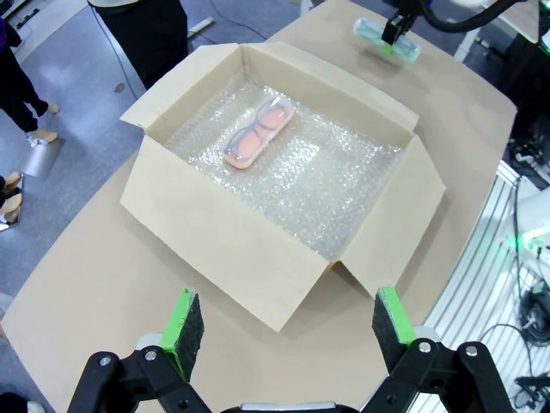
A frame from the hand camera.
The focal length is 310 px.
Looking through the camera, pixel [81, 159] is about 161 cm away.
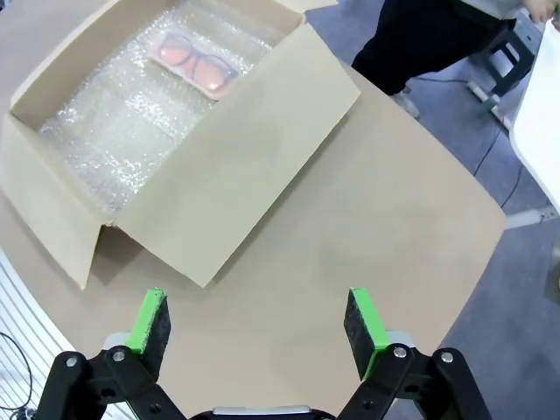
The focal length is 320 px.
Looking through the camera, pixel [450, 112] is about 151 cm away.
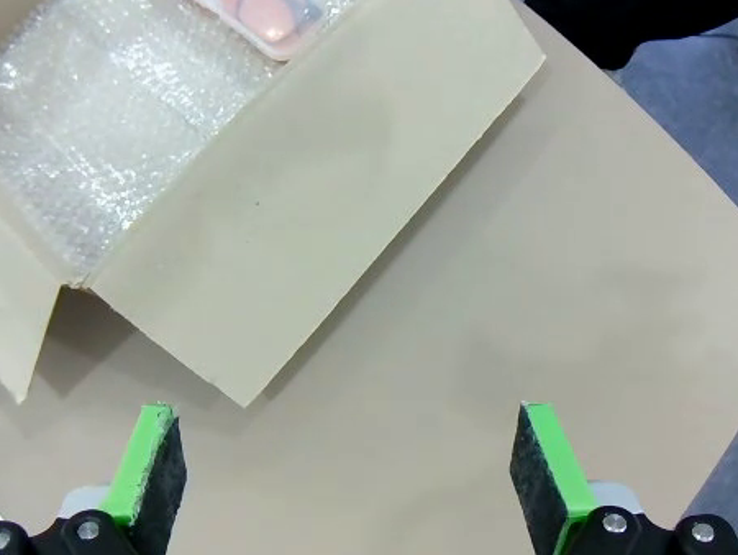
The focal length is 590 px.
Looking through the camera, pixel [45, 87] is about 41 cm away.
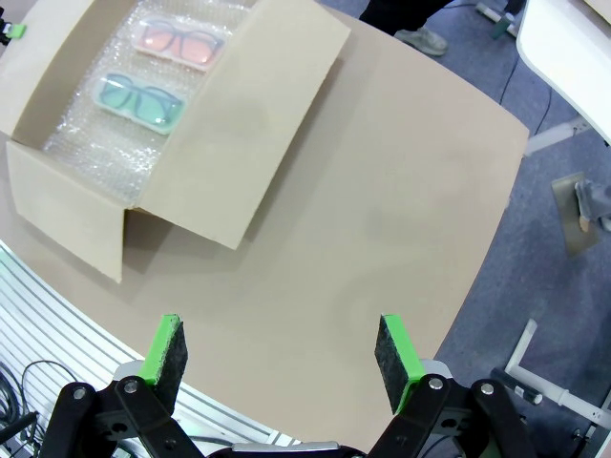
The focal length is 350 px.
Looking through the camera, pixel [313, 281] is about 45 cm away.
